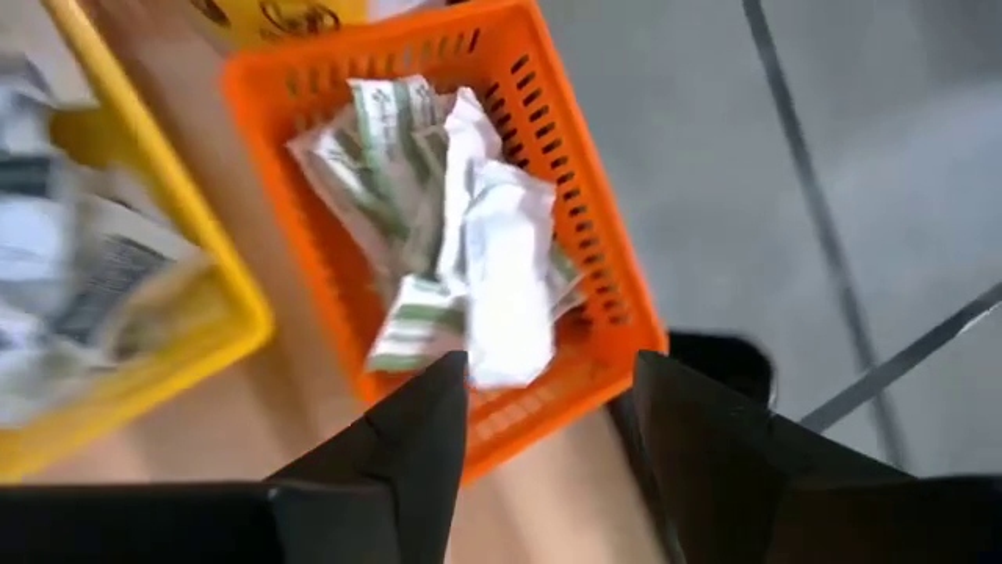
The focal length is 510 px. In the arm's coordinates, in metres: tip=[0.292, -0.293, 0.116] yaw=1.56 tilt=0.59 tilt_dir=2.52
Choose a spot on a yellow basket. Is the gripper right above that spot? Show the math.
Yellow basket: at (110, 133)
Going straight down, the gripper lands at: (433, 352)
Offset right in the image ≈ -0.119 m
Offset up in the image ≈ 0.076 m
Image right, in the arm's axes = (cos(yaw), sin(yaw)) = (cos(1.56), sin(1.56)) = (0.011, 1.000)
Image up, in the arm's axes = (-sin(yaw), cos(yaw)) = (-1.000, 0.011)
Move = offset right × image right + offset up × image up = -0.119 × (0.011, 1.000) + 0.076 × (-1.000, 0.011) = (-0.077, -0.118) m
New position = tip + move = (0.292, -0.293) + (-0.077, -0.118) = (0.215, -0.411) m
Distance to move = √((-0.077)² + (-0.118)²) = 0.141 m
Lined up (within 0.02 m)? 0.141 ≥ 0.02, so no
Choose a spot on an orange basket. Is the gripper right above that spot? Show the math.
Orange basket: at (478, 46)
Going straight down, the gripper lands at: (433, 352)
Offset right in the image ≈ 0.006 m
Offset up in the image ≈ 0.120 m
Image right, in the arm's axes = (cos(yaw), sin(yaw)) = (cos(1.56), sin(1.56)) = (0.011, 1.000)
Image up, in the arm's axes = (-sin(yaw), cos(yaw)) = (-1.000, 0.011)
Move = offset right × image right + offset up × image up = 0.006 × (0.011, 1.000) + 0.120 × (-1.000, 0.011) = (-0.120, 0.007) m
New position = tip + move = (0.292, -0.293) + (-0.120, 0.007) = (0.172, -0.286) m
Distance to move = √((-0.120)² + 0.007²) = 0.120 m
Lined up (within 0.02 m)? 0.120 ≥ 0.02, so no
